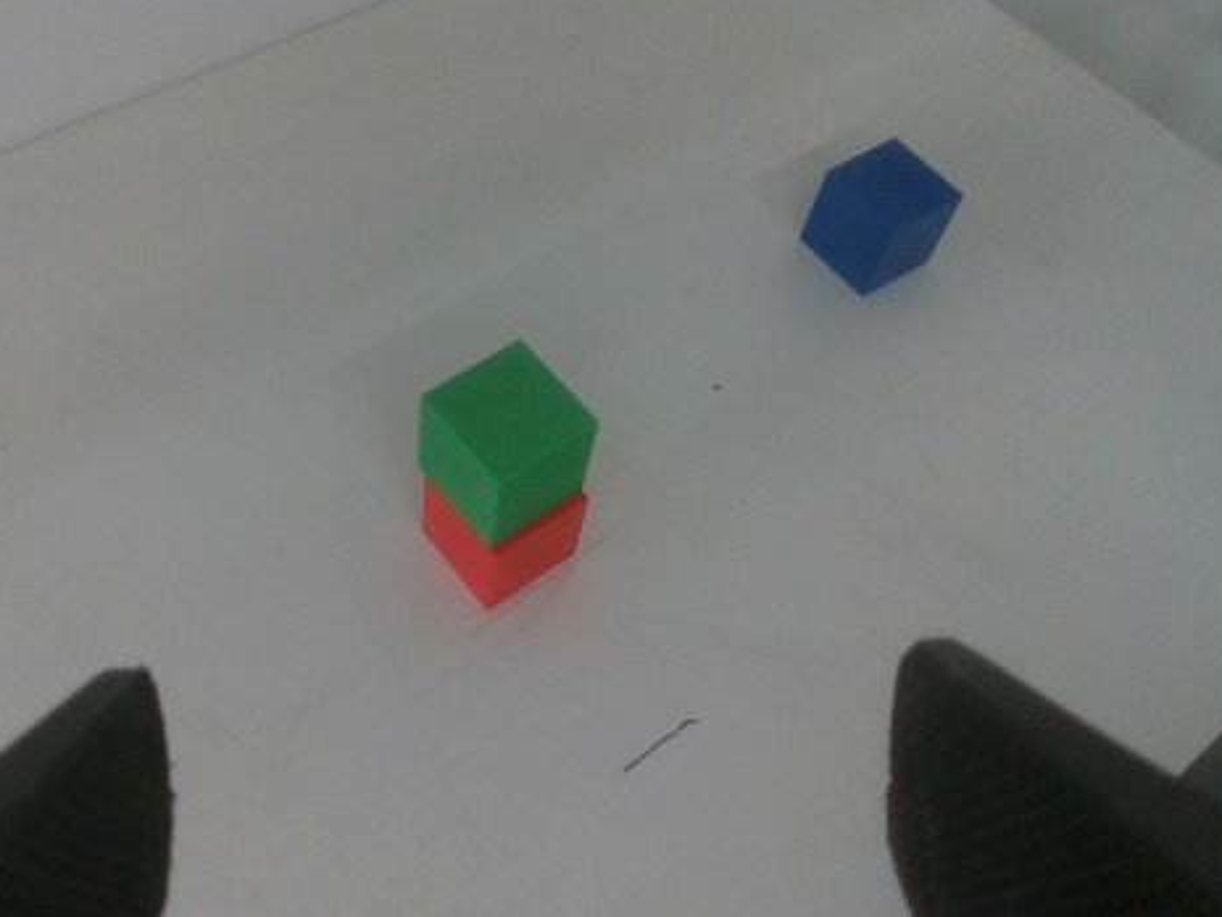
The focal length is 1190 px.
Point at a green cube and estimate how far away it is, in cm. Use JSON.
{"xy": [506, 422], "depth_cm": 45.2}
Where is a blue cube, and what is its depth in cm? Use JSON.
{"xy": [886, 204], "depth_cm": 61.3}
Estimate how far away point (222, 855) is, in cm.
46.5
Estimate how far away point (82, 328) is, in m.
0.609
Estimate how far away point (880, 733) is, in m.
0.504
